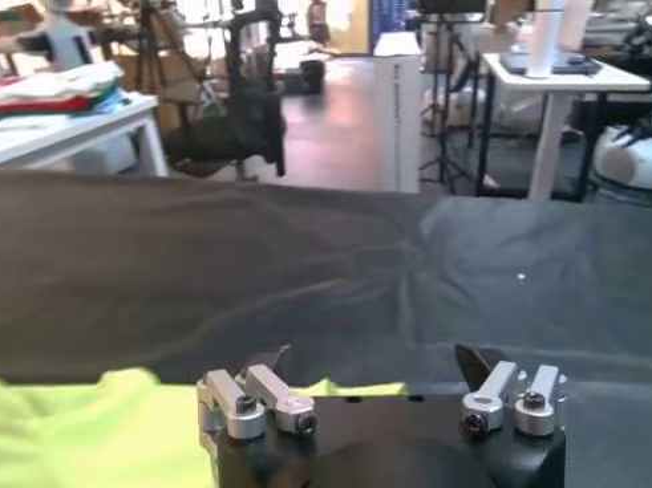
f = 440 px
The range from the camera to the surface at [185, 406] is 1.0 ft.
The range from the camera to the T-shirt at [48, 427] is 0.9 ft.
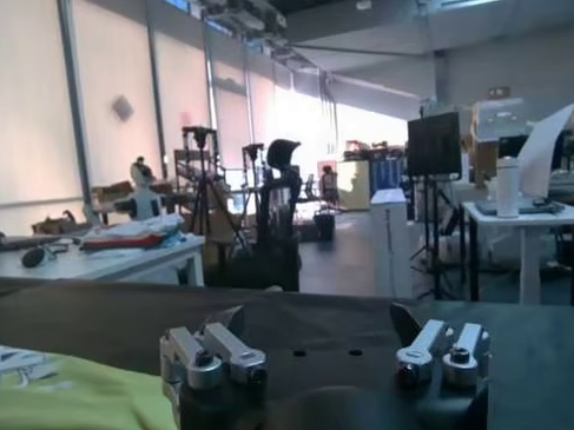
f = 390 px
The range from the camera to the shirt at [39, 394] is 1.3 ft.
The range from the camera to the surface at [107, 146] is 15.1 ft.
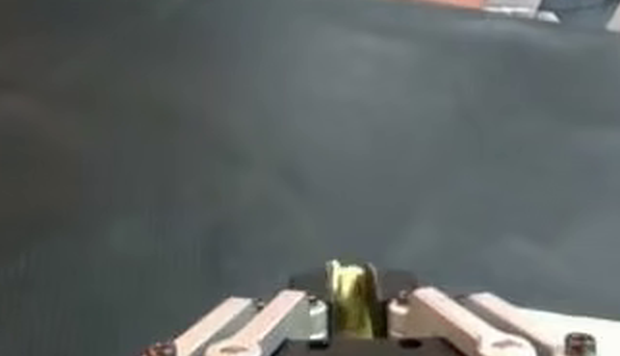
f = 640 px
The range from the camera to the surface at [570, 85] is 1.1 ft.
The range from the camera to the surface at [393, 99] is 1.0 ft.
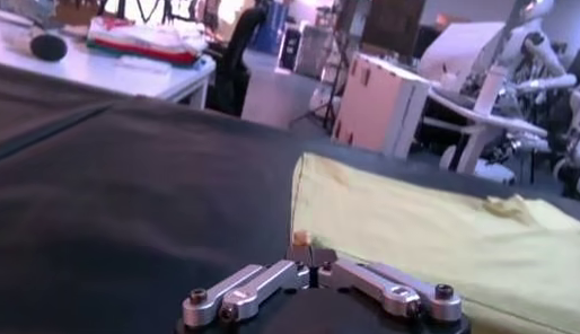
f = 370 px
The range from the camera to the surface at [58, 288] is 0.9 ft.
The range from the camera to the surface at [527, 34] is 8.6 ft.
